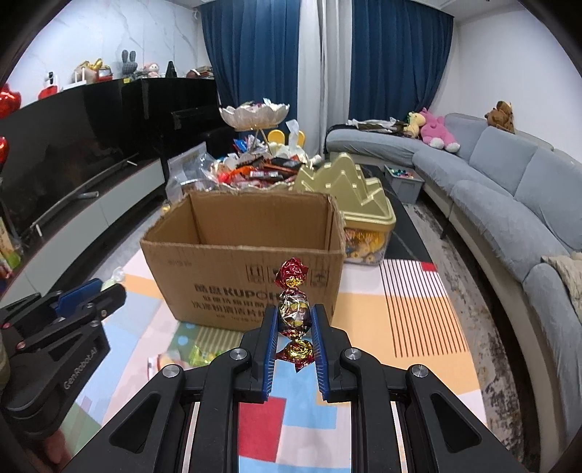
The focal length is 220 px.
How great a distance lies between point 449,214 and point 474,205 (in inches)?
12.49

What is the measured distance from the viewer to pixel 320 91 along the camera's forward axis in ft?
6.583

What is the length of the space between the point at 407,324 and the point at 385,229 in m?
0.164

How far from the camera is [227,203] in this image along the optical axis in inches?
13.28

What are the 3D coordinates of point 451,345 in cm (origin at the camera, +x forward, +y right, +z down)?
(26.7, 24.7, 14.9)

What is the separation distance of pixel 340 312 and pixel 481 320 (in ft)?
2.862

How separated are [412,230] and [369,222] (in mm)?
245

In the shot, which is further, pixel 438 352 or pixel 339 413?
pixel 438 352

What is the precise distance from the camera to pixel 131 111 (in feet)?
3.850

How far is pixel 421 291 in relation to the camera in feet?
1.192

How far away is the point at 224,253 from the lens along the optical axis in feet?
0.693

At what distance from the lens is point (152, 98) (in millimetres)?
1254

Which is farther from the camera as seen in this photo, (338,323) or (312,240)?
(312,240)

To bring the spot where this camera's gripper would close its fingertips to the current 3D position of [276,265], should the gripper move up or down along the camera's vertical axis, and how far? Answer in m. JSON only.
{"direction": "up", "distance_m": 0.023}

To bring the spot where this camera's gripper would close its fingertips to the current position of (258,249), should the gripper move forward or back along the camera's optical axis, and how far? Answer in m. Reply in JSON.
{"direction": "forward", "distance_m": 0.077}

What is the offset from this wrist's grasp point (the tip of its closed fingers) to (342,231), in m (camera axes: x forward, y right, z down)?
(0.102, 0.049, -0.057)

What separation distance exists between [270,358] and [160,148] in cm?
192.0

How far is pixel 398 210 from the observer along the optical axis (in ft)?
2.009

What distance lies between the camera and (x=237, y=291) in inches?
9.58

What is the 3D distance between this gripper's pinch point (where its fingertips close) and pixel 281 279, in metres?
0.021

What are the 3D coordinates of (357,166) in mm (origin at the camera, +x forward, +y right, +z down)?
(366, 110, -148)

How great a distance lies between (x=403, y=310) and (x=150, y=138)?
1.968 m

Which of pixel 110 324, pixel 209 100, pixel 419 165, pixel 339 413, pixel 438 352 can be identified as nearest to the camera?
pixel 339 413

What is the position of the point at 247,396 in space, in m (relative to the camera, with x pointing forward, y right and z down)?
(0.060, -0.015, 0.047)

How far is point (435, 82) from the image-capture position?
1.680 meters

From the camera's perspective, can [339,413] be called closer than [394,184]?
Yes

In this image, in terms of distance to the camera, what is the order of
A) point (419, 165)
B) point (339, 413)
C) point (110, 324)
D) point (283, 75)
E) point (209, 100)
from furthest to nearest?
point (209, 100)
point (283, 75)
point (419, 165)
point (110, 324)
point (339, 413)
